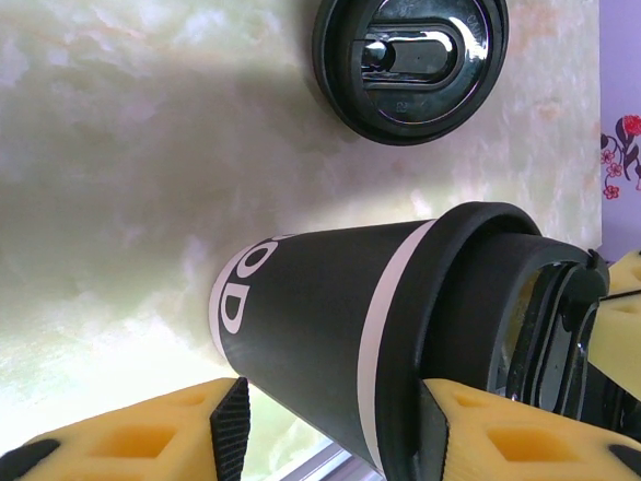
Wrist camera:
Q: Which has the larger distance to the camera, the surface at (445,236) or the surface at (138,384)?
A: The surface at (138,384)
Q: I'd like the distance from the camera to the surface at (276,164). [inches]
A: 7.9 inches
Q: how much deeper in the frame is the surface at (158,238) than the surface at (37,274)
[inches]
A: 1.0 inches
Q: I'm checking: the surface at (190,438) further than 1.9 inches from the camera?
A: Yep
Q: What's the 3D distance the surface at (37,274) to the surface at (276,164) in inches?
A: 4.1 inches
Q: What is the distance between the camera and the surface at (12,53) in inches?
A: 5.1 inches
